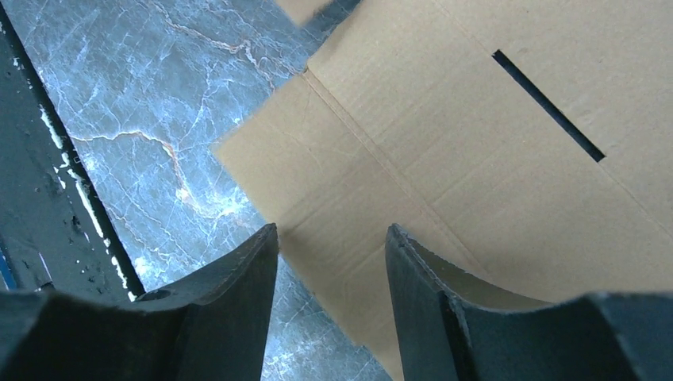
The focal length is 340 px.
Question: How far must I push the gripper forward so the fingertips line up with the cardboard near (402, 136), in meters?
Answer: About 0.036 meters

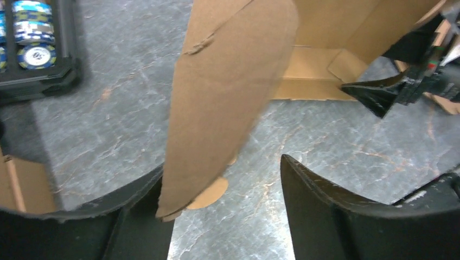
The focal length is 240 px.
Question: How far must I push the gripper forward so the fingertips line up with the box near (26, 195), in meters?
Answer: About 0.028 meters

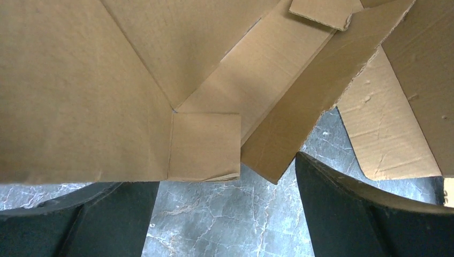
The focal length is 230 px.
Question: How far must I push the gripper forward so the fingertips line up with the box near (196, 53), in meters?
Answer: About 0.052 meters

